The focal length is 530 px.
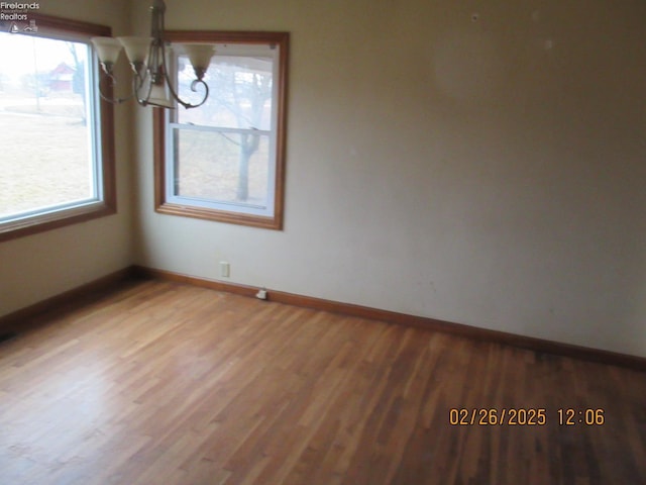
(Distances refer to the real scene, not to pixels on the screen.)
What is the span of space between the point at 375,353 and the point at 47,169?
2.62 m

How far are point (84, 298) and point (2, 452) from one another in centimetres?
186

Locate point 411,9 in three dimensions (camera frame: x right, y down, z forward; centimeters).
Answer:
(57, -150, 343)

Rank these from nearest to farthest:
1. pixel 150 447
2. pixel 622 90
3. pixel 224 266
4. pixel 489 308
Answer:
1. pixel 150 447
2. pixel 622 90
3. pixel 489 308
4. pixel 224 266

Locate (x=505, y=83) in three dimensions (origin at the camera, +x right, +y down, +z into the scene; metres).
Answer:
(1.14, -1.00, 3.33)

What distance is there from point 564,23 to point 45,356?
3.66 metres

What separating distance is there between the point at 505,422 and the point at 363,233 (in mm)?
1631

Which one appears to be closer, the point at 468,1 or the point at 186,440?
the point at 186,440

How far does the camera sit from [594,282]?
3.41 meters

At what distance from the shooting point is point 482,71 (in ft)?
11.0

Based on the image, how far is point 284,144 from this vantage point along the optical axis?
392 centimetres

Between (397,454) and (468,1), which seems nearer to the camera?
(397,454)

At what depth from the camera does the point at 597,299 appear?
3422 mm

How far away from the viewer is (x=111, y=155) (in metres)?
4.18

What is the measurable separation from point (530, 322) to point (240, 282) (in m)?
2.21

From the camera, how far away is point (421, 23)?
3424 millimetres

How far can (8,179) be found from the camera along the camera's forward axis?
136 inches

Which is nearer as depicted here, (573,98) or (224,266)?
(573,98)

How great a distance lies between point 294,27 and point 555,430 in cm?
300

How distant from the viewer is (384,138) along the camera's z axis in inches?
144

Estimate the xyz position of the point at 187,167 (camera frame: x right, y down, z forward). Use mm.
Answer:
(-1114, -617, 4352)

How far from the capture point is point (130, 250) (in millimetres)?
4598

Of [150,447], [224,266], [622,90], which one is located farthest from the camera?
[224,266]
